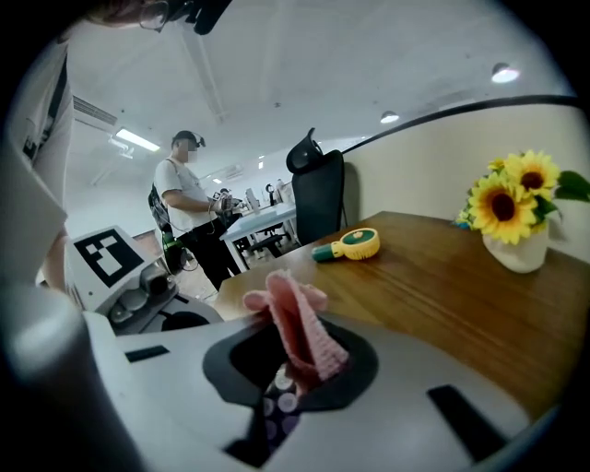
What depth does the camera see the point at [393, 219] at?
A: 0.212m
B: 0.385m
C: 0.698m
D: 1.265m
=> B
Where along the depth axis is the point at [403, 216], counting from the camera?
A: 0.172m
B: 0.256m
C: 0.380m
=> C
If you measured from the camera, how much farther would the point at [228, 165] be than the point at [296, 182]?
A: 0.666m
B: 0.344m
C: 2.491m
D: 1.287m
=> C
